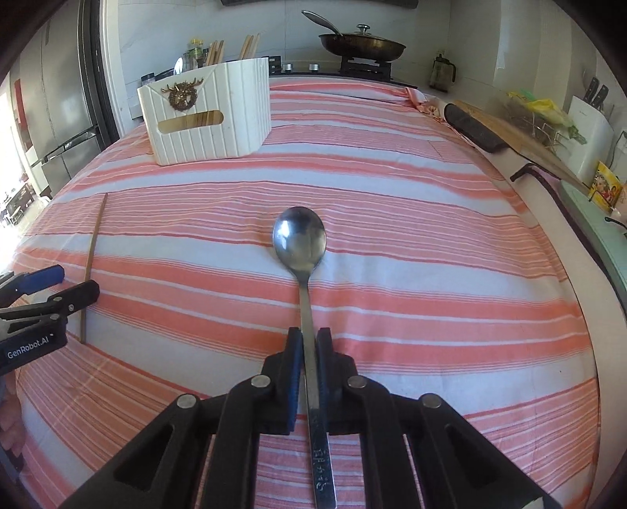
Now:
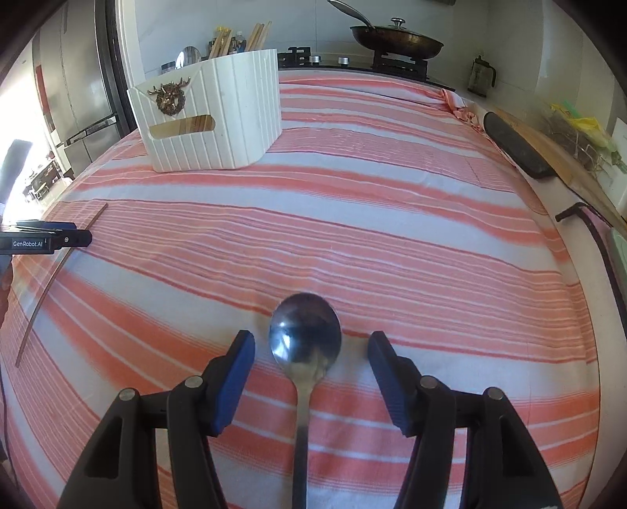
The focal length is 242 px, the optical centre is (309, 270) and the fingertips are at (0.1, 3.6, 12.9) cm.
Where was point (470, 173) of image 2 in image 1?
[434, 152]
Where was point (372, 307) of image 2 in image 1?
[373, 238]
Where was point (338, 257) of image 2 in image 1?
[341, 208]
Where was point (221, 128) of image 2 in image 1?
[229, 121]
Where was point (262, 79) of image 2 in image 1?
[260, 82]
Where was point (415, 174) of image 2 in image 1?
[390, 154]
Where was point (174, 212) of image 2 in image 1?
[191, 191]
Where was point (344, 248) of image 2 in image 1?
[344, 202]
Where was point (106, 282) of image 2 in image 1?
[132, 250]
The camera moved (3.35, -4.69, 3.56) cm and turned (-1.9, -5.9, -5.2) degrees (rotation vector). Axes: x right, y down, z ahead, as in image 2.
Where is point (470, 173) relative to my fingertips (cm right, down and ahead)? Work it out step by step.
In image 1: (434, 152)
Lens distortion: too large to triangulate
Estimated depth: about 22.6 cm
Right of the camera: about 19.4 cm
Down from the camera: about -11.7 cm
From the fingertips = (right, down, depth) - fingertips = (19.4, -11.7, 22.6) - (0.1, 3.6, 12.9) = (19.3, -15.3, 9.7) cm
If I closed now, would that point be between the fingertips? no
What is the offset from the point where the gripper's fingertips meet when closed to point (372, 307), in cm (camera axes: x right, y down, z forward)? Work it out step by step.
In image 1: (373, 238)
Lens distortion: small
With the camera's turn undone = (373, 238) rotated by (1.9, 5.9, 5.2) degrees = (404, 236)
Parallax in y = 236 - 307 = -71 px
Pixels from centre = 236 - 270 = -34 px
Depth = (focal length * move down - pixels from centre * move ahead) / parallax = (242 * (-4.69) - (-34) * 3.56) / (-71) = (-1134.98 - (-121.04)) / (-71) = -1013.94 / (-71) = 14.3 cm
Right of the camera: about 3.8 cm
Down from the camera: about 2.3 cm
From the fingertips = (right, down, depth) - fingertips = (3.8, 2.3, 14.3) - (0.1, 3.6, 12.9) = (3.7, -1.3, 1.4) cm
If I closed now, would that point be between the fingertips? no
